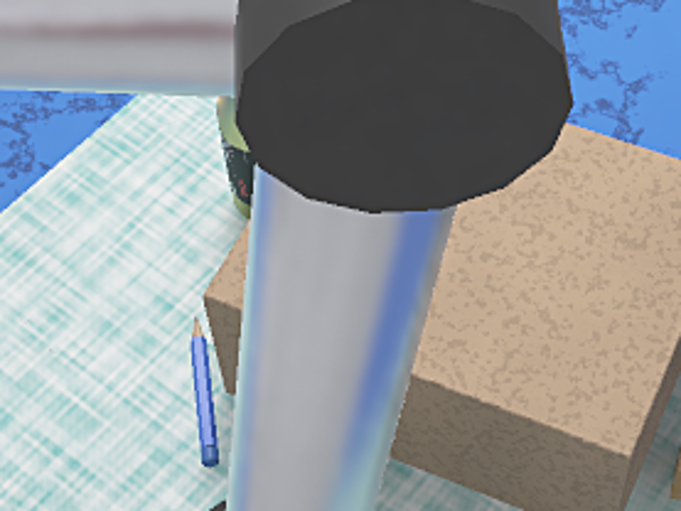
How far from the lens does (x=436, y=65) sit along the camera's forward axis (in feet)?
0.981

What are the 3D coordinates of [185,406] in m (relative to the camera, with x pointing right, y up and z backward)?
(-0.083, -0.082, -0.814)

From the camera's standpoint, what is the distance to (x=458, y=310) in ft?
2.377

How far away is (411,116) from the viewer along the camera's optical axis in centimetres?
31.2

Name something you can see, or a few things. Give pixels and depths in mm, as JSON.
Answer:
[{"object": "pencil", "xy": [205, 396], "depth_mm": 807}]

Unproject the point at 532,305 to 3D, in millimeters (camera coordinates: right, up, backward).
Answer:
(92, -24, -724)

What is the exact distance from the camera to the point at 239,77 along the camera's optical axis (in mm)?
307

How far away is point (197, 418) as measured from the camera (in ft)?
2.637

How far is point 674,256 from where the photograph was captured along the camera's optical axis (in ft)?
2.412

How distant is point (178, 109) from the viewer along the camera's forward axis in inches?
36.79

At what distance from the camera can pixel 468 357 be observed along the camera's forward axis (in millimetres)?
709
